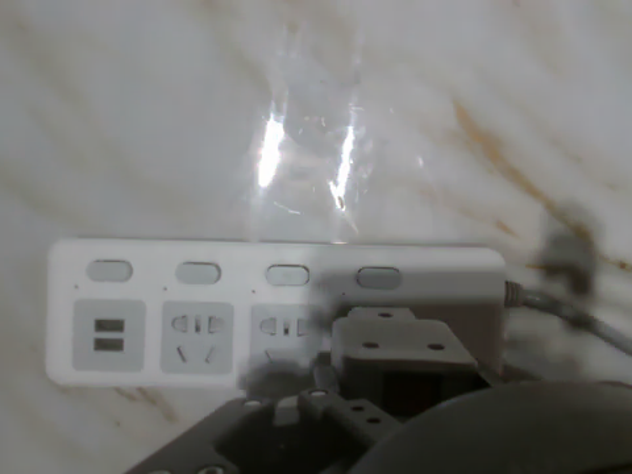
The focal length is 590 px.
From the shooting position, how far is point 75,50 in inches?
12.17

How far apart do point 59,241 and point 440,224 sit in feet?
0.610

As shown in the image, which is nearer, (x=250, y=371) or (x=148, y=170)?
(x=250, y=371)

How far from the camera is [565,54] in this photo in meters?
0.301

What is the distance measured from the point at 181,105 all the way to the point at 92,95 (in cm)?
4.7

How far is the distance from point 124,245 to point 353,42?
0.500ft

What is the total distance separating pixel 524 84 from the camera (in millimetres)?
302

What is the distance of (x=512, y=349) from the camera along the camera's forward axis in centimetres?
30.2

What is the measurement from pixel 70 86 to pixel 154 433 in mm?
187

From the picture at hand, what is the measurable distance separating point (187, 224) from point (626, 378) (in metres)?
0.233

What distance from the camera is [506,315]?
0.302 metres

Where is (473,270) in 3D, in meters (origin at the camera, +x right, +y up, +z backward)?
(0.071, -0.015, -0.271)

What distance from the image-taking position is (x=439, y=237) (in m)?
0.303

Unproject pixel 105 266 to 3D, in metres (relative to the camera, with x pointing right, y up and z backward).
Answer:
(-0.098, -0.014, -0.276)

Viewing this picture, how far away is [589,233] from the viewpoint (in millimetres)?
300

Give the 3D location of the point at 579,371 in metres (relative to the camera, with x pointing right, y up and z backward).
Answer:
(0.131, -0.067, -0.301)

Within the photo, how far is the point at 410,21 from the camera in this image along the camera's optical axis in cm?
30.4

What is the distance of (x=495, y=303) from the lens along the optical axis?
272 mm

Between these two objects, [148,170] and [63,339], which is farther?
[148,170]

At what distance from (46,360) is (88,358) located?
0.021 metres
